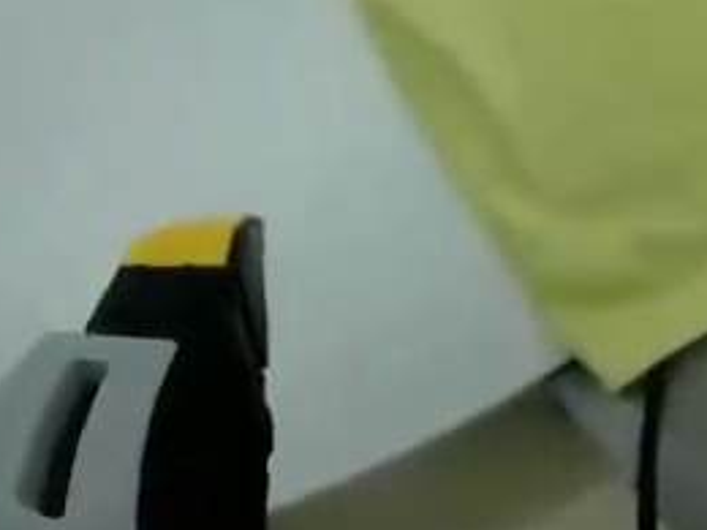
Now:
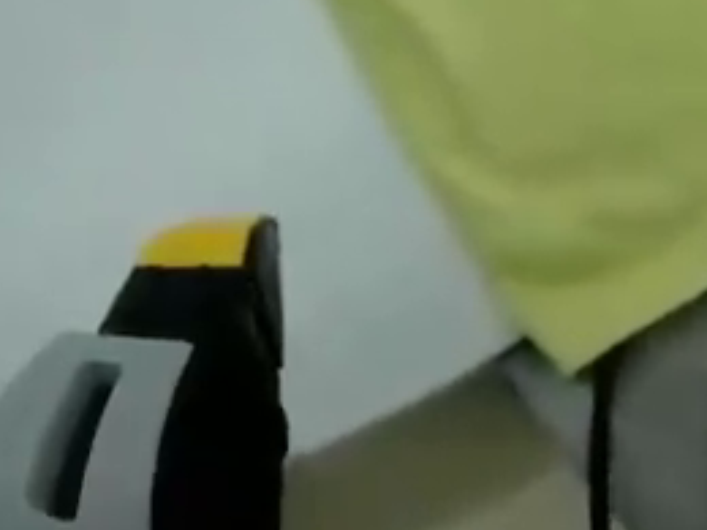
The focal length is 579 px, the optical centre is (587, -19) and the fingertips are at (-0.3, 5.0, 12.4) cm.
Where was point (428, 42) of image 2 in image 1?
[474, 88]
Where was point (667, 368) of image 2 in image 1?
out of view
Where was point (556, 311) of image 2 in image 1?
[602, 332]
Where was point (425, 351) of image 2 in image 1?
[477, 373]
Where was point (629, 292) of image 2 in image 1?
[670, 312]
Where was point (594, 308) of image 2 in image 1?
[637, 328]
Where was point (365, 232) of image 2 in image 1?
[416, 262]
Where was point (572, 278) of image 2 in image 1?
[615, 300]
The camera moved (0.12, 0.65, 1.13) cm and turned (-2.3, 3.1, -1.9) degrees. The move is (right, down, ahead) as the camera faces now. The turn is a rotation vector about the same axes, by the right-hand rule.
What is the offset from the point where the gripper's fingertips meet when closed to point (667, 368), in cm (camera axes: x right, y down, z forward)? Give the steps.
In image 1: out of view, so can't triangulate
Depth by eye ≈ 16.1 cm
Right of the camera ≈ 2.7 cm
Down from the camera ≈ 13.0 cm
Offset = (right, down, depth) - fingertips = (2.7, 13.0, 16.1) - (-0.3, 5.0, 12.4) = (3.0, 8.0, 3.7) cm
If I closed now, would that point be between the fingertips? no
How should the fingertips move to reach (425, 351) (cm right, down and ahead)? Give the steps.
In image 1: (477, 373)
Lens distortion: too large to triangulate
Depth by eye ≈ 14.8 cm
Right of the camera ≈ -5.0 cm
Down from the camera ≈ 11.6 cm
Offset = (right, down, depth) - fingertips = (-5.0, 11.6, 14.8) - (-0.3, 5.0, 12.4) = (-4.7, 6.6, 2.4) cm
If I closed now, would that point be between the fingertips? no
